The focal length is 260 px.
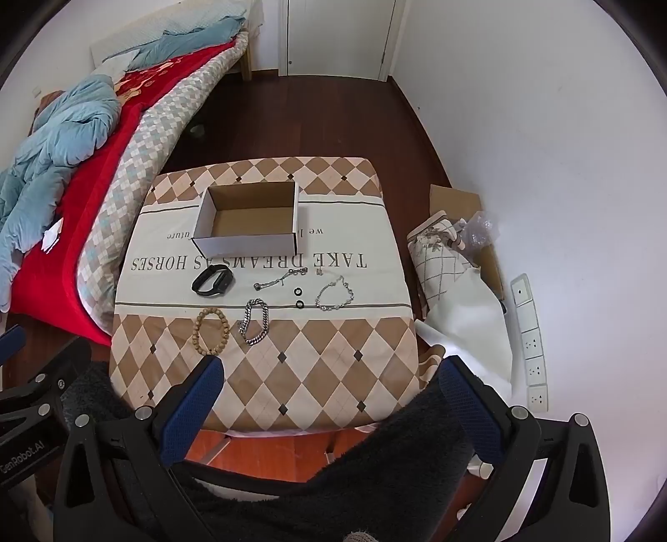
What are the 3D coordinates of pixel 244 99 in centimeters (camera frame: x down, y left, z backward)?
(-133.7, 63.8, -144.4)

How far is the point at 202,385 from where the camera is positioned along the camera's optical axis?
85mm

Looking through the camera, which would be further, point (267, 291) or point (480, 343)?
point (480, 343)

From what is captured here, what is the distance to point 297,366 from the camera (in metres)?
0.386

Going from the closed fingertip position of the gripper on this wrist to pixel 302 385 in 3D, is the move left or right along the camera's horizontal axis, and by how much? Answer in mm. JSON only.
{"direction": "left", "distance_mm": 47}

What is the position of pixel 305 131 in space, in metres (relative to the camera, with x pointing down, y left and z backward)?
(-0.875, 0.151, -1.294)

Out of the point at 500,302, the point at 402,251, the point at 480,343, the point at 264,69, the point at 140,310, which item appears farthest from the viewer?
the point at 264,69

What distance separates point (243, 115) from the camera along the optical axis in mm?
1347

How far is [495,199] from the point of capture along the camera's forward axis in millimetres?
787

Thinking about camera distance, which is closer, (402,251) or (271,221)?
(271,221)

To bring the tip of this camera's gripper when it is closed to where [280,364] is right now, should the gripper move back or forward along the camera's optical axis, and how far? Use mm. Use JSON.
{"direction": "forward", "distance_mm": 256}

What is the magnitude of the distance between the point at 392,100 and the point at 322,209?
1719 millimetres

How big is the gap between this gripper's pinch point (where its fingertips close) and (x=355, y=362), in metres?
0.283

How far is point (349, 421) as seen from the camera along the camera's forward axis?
35.9 centimetres

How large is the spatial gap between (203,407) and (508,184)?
1001mm

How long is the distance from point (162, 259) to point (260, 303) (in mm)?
235

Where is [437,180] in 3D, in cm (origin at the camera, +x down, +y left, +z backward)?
(-55.1, -56.6, -121.6)

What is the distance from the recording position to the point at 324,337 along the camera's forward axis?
40.8 centimetres

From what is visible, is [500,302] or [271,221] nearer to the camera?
[271,221]

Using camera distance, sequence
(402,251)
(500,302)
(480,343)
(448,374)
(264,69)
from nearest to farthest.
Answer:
1. (448,374)
2. (480,343)
3. (500,302)
4. (402,251)
5. (264,69)

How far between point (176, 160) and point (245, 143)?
0.420m

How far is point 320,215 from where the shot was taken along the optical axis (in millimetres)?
502

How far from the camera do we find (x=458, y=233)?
0.826 metres

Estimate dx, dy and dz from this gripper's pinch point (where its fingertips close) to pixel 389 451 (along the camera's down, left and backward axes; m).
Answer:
(0.188, -0.076, -0.156)

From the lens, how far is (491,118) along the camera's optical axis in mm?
706

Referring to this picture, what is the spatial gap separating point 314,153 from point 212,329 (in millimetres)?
1120

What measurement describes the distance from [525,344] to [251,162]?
3.128 feet
